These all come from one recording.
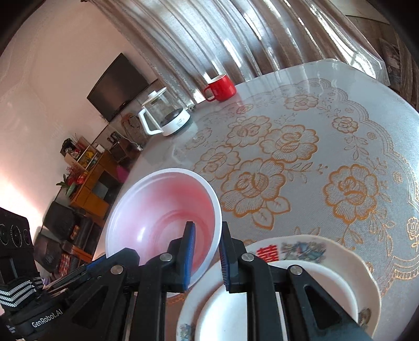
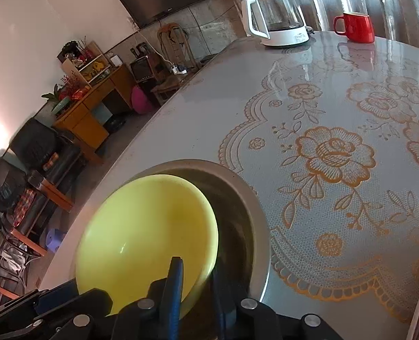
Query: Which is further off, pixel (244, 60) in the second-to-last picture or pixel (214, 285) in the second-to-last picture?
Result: Pixel (244, 60) in the second-to-last picture is the more distant one.
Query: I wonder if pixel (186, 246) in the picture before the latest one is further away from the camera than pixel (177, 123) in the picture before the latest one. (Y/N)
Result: N
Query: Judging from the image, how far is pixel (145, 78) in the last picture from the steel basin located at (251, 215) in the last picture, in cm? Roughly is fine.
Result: Around 259 centimeters.
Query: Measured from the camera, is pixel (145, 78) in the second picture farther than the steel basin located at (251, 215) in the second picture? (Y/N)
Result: Y
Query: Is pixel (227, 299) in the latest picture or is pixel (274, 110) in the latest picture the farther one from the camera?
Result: Pixel (274, 110) in the latest picture is the more distant one.
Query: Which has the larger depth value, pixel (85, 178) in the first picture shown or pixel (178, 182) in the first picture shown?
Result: Pixel (85, 178) in the first picture shown is farther.
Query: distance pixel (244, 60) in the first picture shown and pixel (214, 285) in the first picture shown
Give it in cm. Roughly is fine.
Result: It comes to 176 centimeters.
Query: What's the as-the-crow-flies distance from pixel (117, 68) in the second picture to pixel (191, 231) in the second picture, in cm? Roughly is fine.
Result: Straight line: 297 centimeters.
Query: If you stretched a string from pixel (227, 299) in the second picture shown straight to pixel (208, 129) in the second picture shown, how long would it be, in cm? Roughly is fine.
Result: It's about 26 centimeters.
